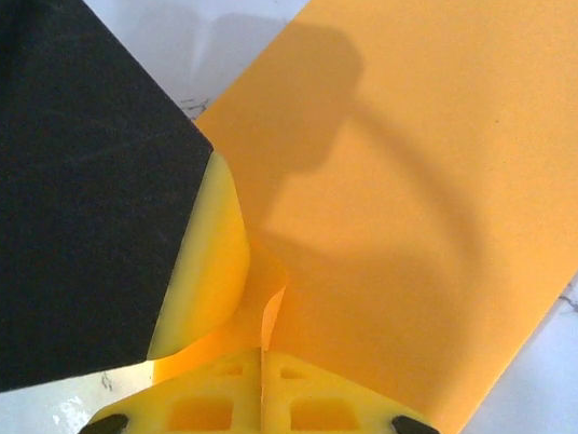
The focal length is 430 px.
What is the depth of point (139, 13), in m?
0.15
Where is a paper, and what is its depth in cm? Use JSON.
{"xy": [412, 140], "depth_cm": 10.9}
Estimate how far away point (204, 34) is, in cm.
13.7
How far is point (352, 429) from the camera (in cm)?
6.7
